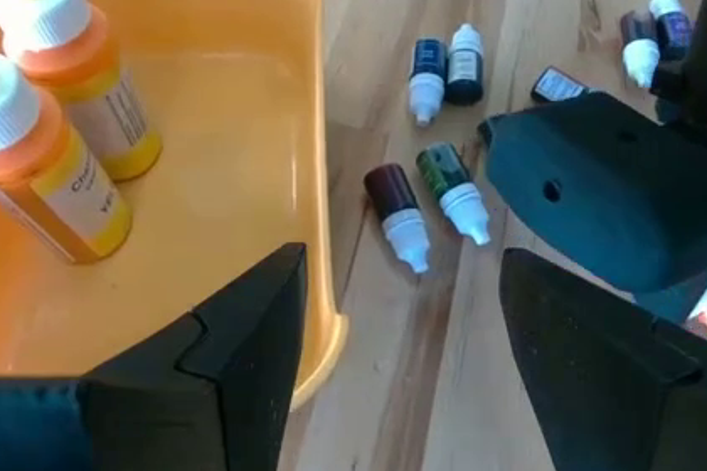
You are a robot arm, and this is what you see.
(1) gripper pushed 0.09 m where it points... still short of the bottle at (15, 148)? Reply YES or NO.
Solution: NO.
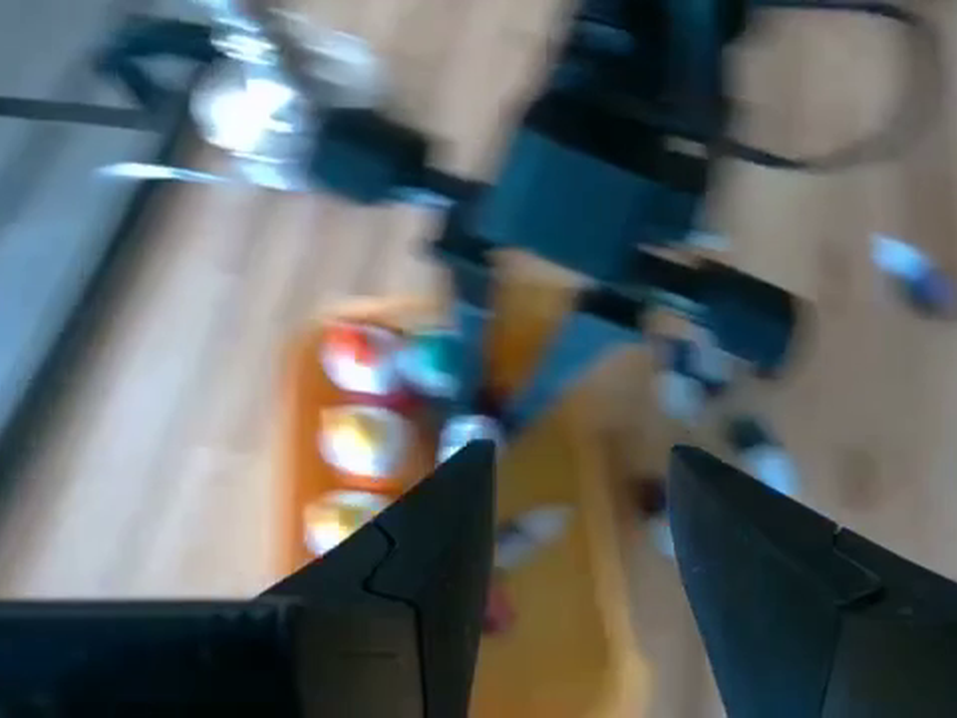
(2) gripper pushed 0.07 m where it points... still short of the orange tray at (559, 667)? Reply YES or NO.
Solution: YES.
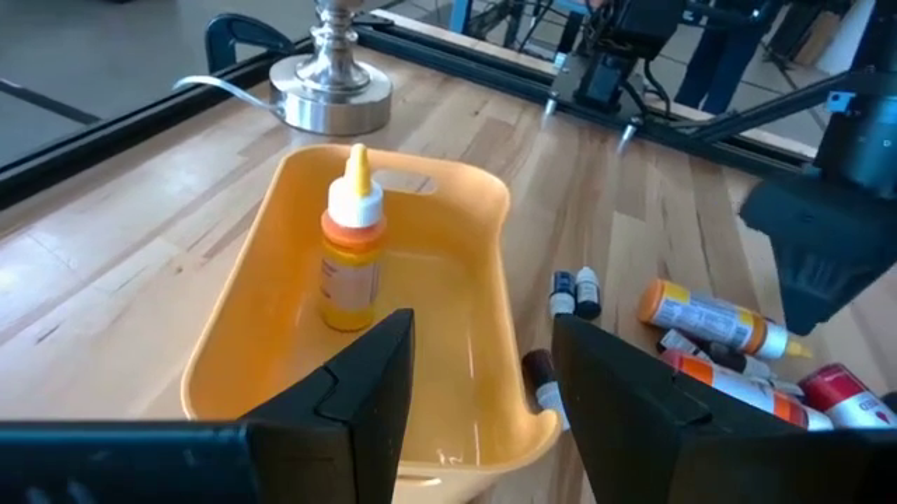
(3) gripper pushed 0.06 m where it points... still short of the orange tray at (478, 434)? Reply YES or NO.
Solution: YES.
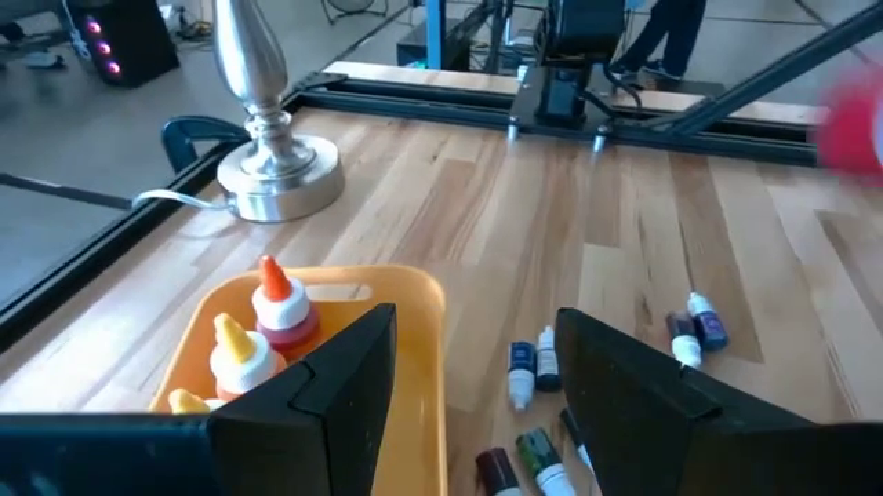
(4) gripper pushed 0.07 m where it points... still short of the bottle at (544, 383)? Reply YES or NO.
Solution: YES.
